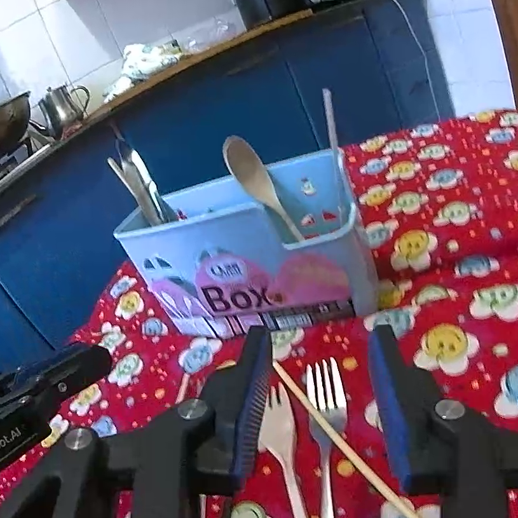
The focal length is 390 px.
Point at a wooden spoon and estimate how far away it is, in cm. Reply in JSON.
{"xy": [244, 162], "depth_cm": 28.4}
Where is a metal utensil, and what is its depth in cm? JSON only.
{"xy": [279, 423], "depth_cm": 21.8}
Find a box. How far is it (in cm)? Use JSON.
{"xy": [226, 268], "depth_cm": 27.3}
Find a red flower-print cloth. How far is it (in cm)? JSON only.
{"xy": [515, 288], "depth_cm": 23.6}
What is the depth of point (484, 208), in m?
0.32
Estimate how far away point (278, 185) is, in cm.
30.2
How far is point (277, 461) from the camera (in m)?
0.20
